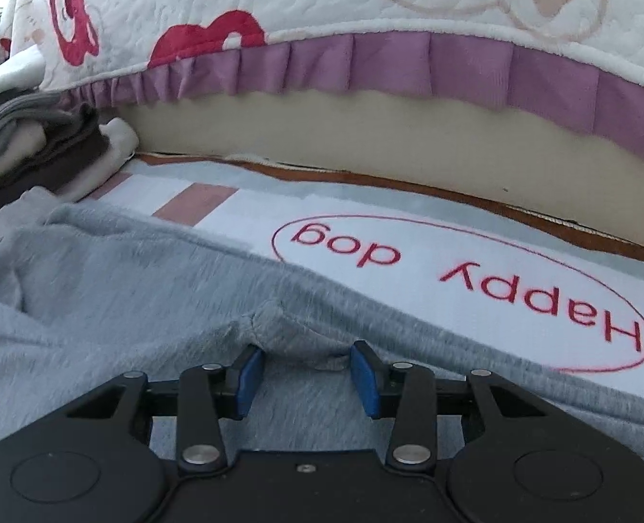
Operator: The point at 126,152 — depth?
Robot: 45.7 centimeters
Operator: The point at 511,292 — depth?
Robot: 19.7 centimeters
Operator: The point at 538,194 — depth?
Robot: 23.6 centimeters
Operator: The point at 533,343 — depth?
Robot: 16.8 centimeters
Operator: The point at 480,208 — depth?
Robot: 26.2 centimeters
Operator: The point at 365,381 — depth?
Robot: 11.0 centimeters
